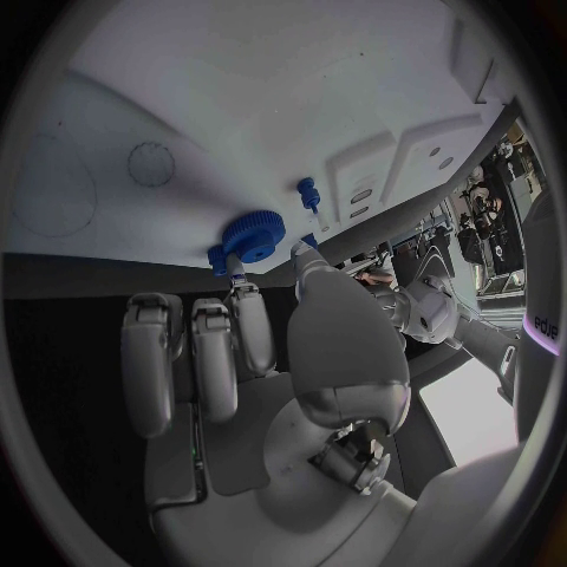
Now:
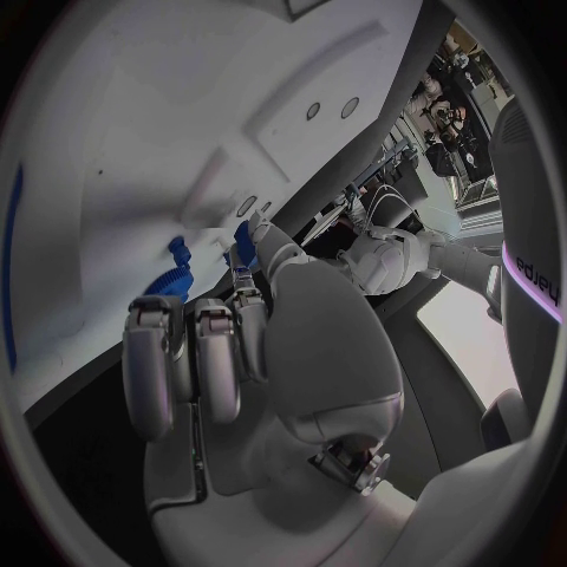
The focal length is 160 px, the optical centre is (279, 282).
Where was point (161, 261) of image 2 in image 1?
[281, 195]
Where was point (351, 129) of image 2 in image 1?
[434, 181]
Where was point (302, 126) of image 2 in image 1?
[426, 158]
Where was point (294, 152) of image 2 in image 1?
[407, 176]
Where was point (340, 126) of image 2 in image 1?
[433, 175]
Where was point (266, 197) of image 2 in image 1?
[369, 204]
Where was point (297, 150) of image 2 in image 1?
[409, 175]
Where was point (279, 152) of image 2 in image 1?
[405, 168]
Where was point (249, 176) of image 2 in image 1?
[384, 172]
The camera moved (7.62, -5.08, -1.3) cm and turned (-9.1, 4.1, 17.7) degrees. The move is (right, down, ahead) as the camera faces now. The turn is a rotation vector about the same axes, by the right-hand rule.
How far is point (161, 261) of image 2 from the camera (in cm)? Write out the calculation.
In image 1: (281, 195)
Lens distortion: too large to triangulate
Estimated depth ≈ 11.4 cm
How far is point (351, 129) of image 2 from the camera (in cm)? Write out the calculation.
In image 1: (434, 181)
Lens distortion: too large to triangulate
Estimated depth ≈ 14.7 cm
